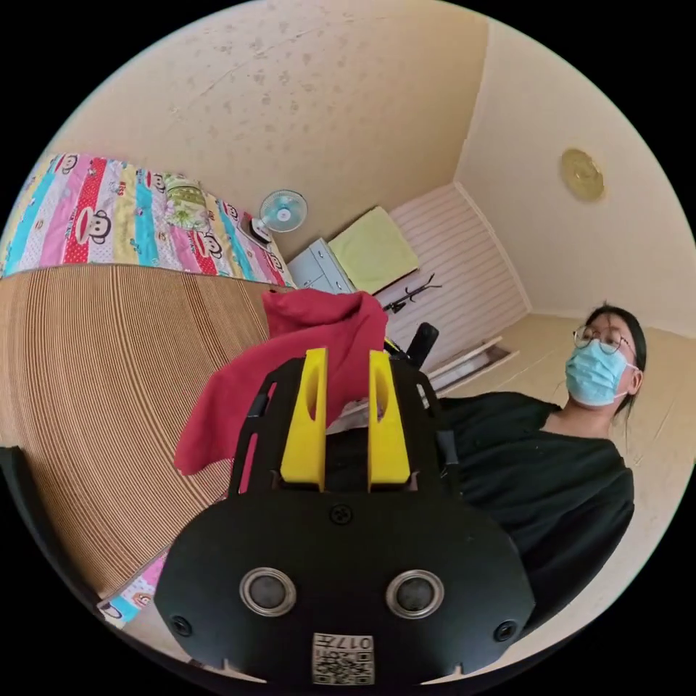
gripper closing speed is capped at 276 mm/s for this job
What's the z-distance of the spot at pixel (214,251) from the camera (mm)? 866 millimeters.
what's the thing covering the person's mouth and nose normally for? it's a face mask, used to help block germs and dust.
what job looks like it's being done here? handling or folding red cloth
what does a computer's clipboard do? it temporarily holds stuff you copy or cut so you can paste it somewhere else.
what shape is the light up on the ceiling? it looks round.
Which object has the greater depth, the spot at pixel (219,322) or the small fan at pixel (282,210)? The small fan at pixel (282,210).
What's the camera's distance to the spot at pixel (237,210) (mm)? 1234 millimeters.
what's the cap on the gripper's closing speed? 276 mm/s
